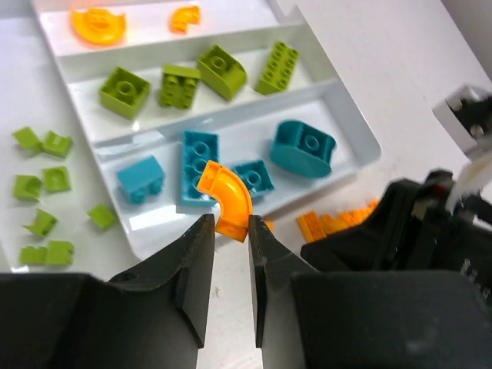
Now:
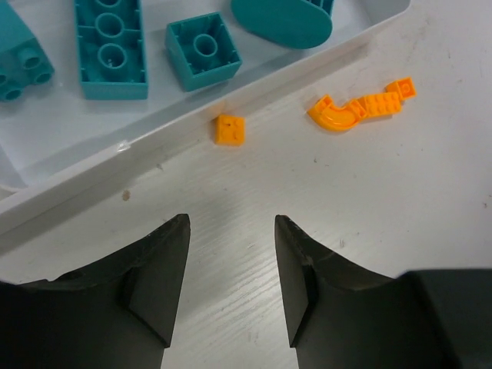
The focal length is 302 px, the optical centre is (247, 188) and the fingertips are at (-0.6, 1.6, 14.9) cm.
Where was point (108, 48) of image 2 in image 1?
[197, 178]
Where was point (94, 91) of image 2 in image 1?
[187, 203]
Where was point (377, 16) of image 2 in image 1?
[361, 158]
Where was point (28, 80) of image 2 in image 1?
[149, 192]
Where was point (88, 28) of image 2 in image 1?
[188, 167]
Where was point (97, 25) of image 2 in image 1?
[193, 165]
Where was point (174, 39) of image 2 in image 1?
[236, 174]
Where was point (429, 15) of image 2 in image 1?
[399, 156]
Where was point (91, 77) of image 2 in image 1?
[186, 194]
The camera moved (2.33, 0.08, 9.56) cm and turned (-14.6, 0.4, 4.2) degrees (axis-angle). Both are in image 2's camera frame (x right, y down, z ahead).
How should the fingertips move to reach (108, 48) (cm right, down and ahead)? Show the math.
Match in image 1: (197, 178)
Lens distortion: small
Corrected for the turn = (197, 178) rotated by (14.6, -0.4, -4.2) degrees = (189, 103)
Disparity in x = 189 - 108 = 81 px
Pixels from centre = 189 - 247 = -58 px
Depth = (focal length * move right - pixels from centre * move ahead) / disparity = (302 * 2.33 - (-58) * 9.56) / 81 = (703.66 - (-554.48)) / 81 = 1258.14 / 81 = 15.5 cm
Right of the camera ≈ -7.3 cm
Down from the camera ≈ -7.4 cm
Offset = (right, down, depth) - fingertips = (-7.3, -7.4, 15.5) - (-0.6, 1.6, 14.9) = (-6.7, -9.0, 0.6) cm
If I closed now, would that point be between the fingertips? no
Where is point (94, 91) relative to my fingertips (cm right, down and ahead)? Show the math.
Match in image 1: (187, 203)
Lens distortion: small
Corrected for the turn = (187, 203) rotated by (14.6, -0.4, -4.2) degrees = (182, 130)
Disparity in x = 182 - 94 = 88 px
Pixels from centre = 182 - 247 = -65 px
Depth = (focal length * move right - pixels from centre * move ahead) / disparity = (302 * 2.33 - (-65) * 9.56) / 88 = (703.66 - (-621.4)) / 88 = 1325.06 / 88 = 15.1 cm
Right of the camera = (x - centre x) * depth / focal length = (94 - 247) * 15.1 / 302 = -7.6 cm
Down from the camera = (y - centre y) * depth / focal length = (91 - 188) * 15.1 / 302 = -4.9 cm
Offset = (right, down, depth) - fingertips = (-7.6, -4.9, 15.1) - (-0.6, 1.6, 14.9) = (-7.0, -6.5, 0.2) cm
If I closed now, would that point be between the fingertips? no
